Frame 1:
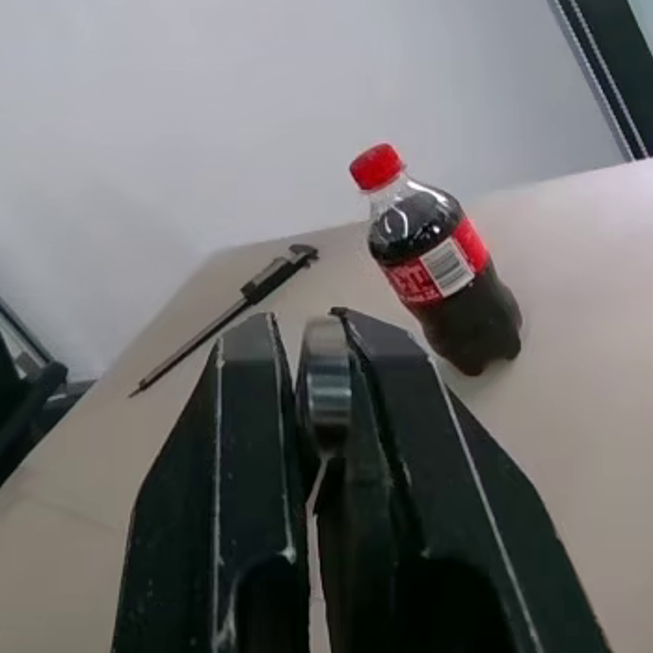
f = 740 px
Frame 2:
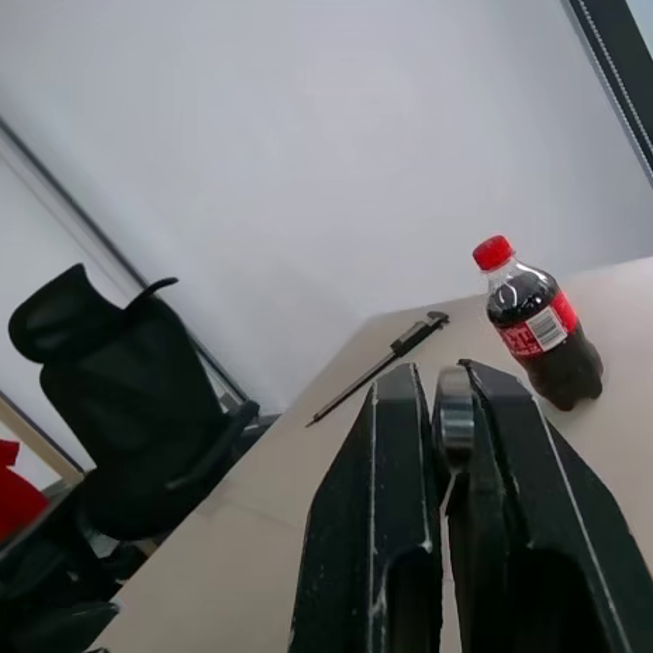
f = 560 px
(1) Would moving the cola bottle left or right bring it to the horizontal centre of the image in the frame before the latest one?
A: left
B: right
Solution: A
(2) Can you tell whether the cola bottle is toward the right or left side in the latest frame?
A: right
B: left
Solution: A
